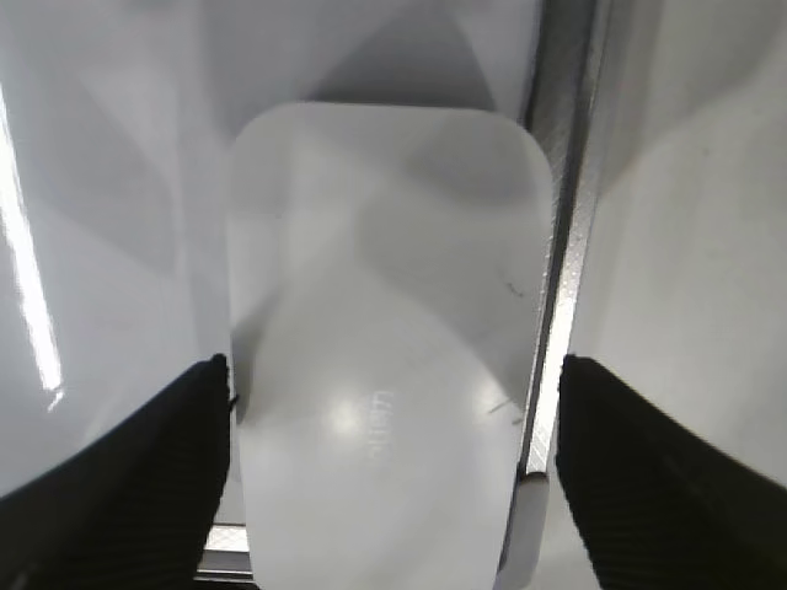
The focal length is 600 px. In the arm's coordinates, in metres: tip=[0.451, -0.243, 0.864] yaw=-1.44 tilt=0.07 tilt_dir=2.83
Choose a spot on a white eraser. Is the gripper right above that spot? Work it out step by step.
White eraser: at (387, 346)
Going straight down, the gripper lands at: (390, 382)
Gap right in the picture ≈ 0.000 m
Gap up in the picture ≈ 0.008 m
Picture right, in the arm's axes = (cos(yaw), sin(yaw)) = (cos(-1.44), sin(-1.44)) = (0.130, -0.991)
Picture up, in the arm's axes = (-sin(yaw), cos(yaw)) = (0.991, 0.130)
Move = gap right * picture right + gap up * picture up = 0.000 * (0.130, -0.991) + 0.008 * (0.991, 0.130) = (0.008, 0.001) m
Goal = tip + move = (0.451, -0.243) + (0.008, 0.001) = (0.459, -0.242) m
Distance to move = sqrt(0.008^2 + 0.001^2) = 0.008 m
Lined up (within 0.02 m)? 0.008 < 0.02, so yes
